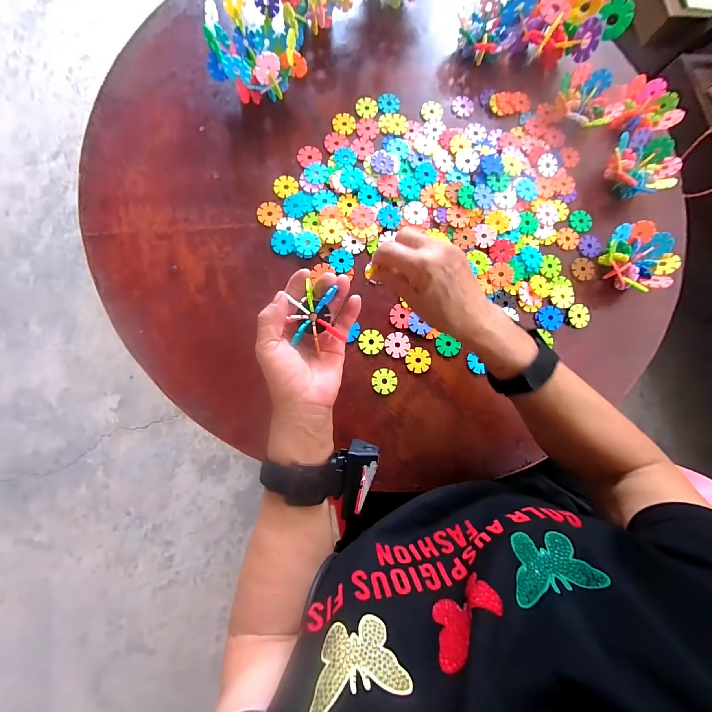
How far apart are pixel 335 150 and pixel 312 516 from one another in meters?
0.44

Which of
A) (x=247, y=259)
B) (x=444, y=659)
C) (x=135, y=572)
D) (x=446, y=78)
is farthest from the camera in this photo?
(x=135, y=572)

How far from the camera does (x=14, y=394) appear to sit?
0.85 m

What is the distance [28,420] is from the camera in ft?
2.75

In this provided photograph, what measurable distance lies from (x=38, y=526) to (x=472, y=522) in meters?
1.09

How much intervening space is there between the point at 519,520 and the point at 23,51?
1642 millimetres

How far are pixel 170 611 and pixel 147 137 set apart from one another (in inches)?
39.73

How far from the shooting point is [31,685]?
0.74 metres

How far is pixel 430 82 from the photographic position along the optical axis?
0.45m

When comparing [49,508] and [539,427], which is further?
[49,508]

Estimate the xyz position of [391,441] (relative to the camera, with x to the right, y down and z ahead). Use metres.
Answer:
(0.043, 0.104, 0.382)

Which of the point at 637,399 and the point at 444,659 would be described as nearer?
the point at 444,659

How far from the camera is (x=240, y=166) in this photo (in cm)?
41.4

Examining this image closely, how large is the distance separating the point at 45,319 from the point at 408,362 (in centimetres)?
102.9

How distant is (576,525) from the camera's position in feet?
0.78

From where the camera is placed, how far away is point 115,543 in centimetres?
80.5

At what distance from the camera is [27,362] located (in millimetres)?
851

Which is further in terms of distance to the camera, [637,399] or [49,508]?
[637,399]

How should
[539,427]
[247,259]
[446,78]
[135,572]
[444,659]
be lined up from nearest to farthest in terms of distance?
[444,659] < [539,427] < [247,259] < [446,78] < [135,572]

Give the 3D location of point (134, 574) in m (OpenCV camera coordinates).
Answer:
(-0.559, 0.551, 0.793)

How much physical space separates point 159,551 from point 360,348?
0.84m

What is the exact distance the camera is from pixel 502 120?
1.465 feet

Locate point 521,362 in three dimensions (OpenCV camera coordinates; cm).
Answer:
(14.6, 0.6, 27.7)
